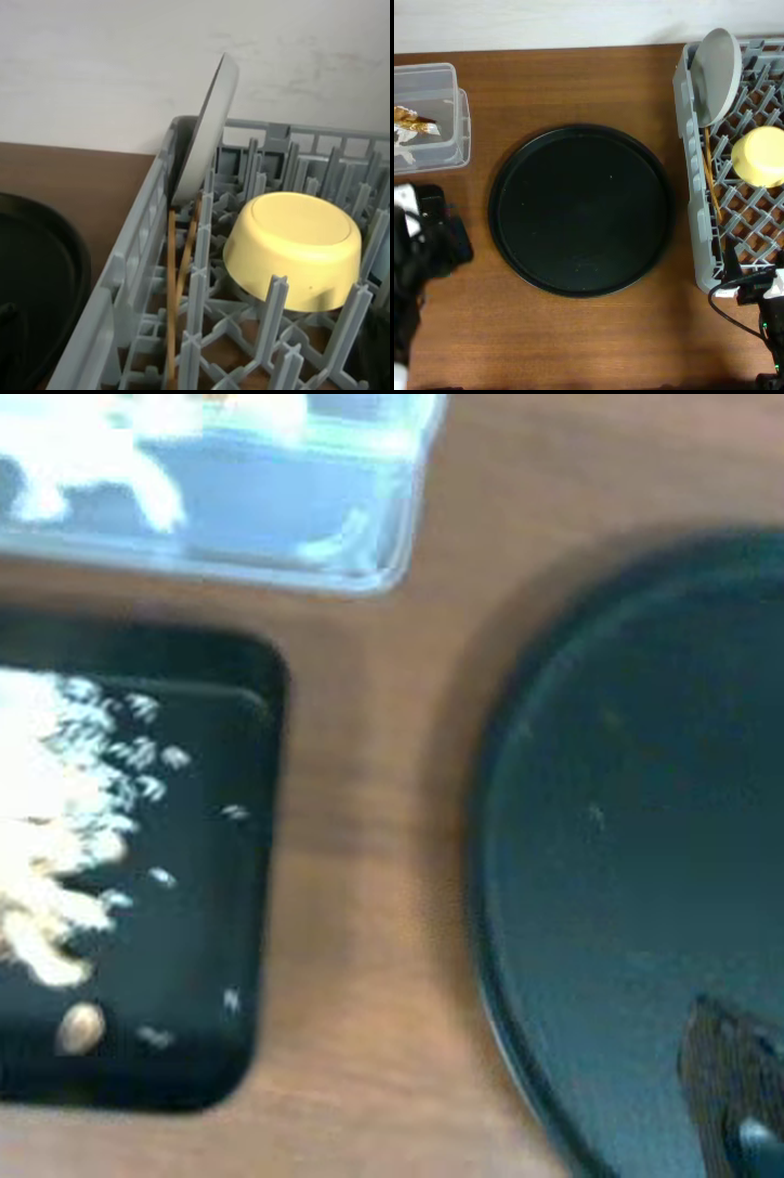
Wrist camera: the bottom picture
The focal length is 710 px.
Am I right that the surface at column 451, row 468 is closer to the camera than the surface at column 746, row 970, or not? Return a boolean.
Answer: False
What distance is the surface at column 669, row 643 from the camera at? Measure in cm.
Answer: Around 36.7 centimeters.
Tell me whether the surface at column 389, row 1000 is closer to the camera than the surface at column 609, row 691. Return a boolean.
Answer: True
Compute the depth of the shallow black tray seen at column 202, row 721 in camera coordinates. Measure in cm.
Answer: Around 32.1 centimeters.
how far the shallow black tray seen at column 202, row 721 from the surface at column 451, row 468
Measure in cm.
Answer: Around 19.8 centimeters.
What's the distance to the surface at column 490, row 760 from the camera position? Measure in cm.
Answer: Around 32.9 centimeters.
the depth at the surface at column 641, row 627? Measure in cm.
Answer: Around 36.7 centimeters.
